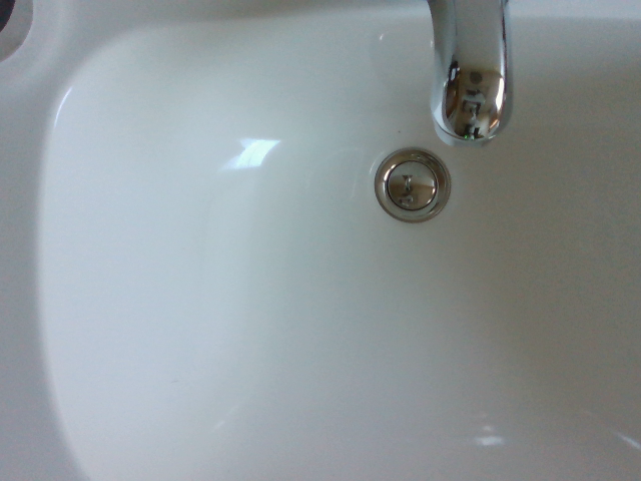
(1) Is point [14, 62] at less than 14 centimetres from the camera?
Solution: No.
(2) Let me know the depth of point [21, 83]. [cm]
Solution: Around 30 centimetres.
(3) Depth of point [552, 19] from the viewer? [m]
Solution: Around 0.31 metres.
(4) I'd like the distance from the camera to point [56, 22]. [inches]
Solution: Around 12 inches.
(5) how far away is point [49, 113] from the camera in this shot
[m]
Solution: Around 0.30 metres.
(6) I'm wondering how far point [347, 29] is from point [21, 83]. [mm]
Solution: Around 165 millimetres.
